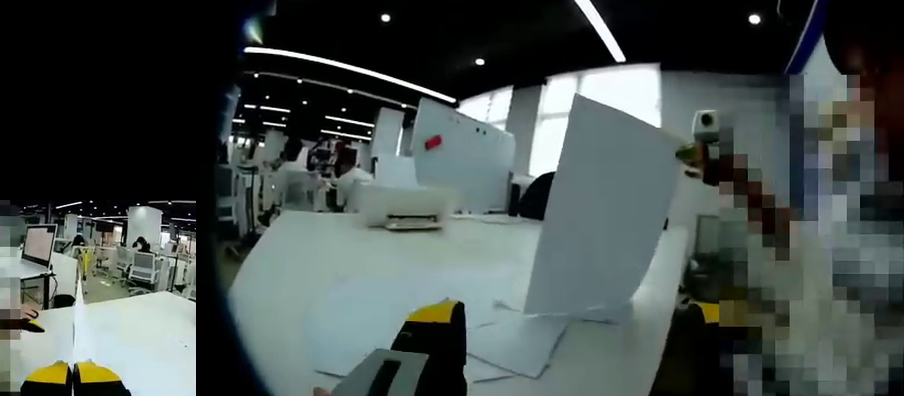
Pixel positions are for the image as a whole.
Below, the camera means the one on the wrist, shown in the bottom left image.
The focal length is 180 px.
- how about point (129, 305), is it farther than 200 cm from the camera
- No
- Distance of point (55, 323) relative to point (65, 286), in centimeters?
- The distance is about 169.5 cm.
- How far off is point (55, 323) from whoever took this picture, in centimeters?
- 69.6 cm.
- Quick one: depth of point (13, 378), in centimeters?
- Its depth is about 38.1 cm.
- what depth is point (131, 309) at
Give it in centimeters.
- That's 92.4 cm.
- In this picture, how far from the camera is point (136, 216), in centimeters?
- I'd say 524.5 cm.
